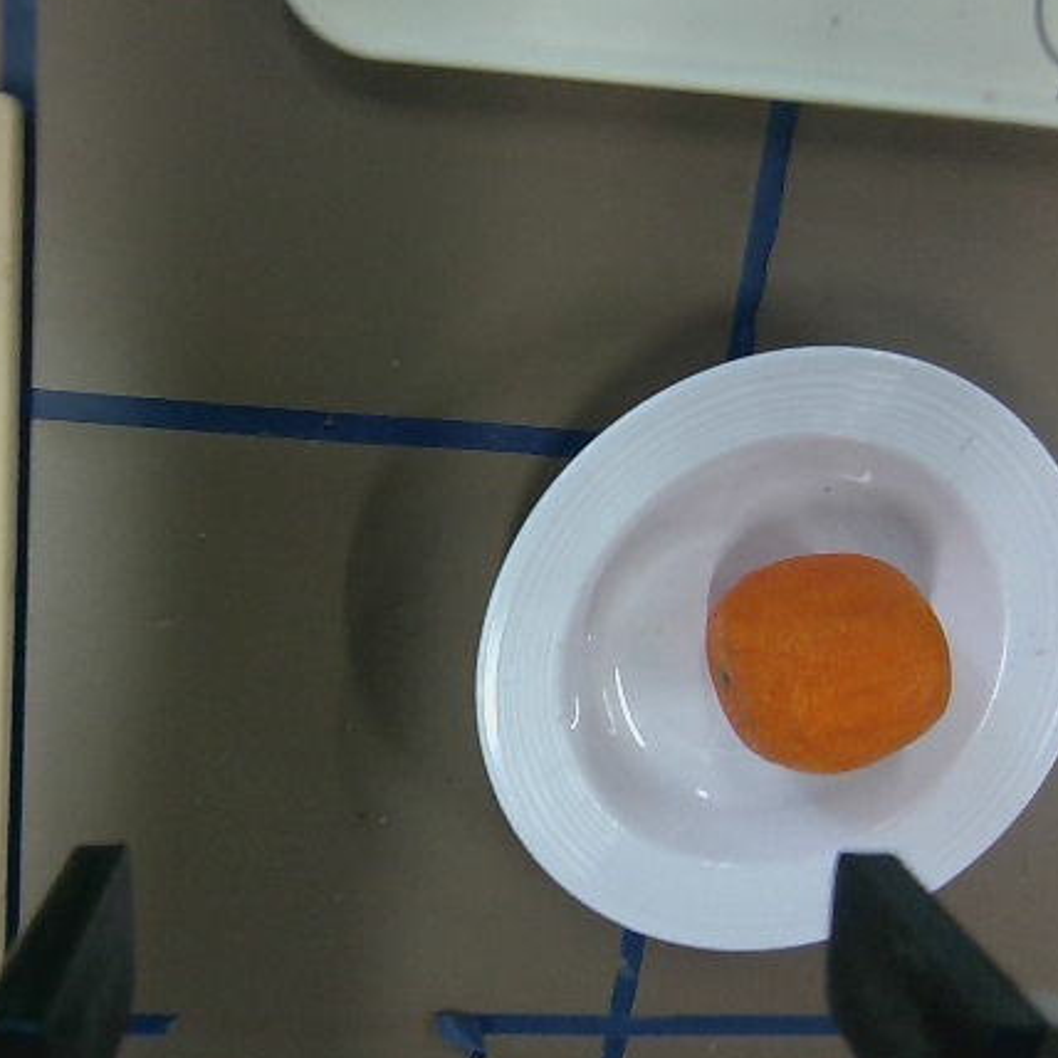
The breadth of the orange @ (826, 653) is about 71 mm.
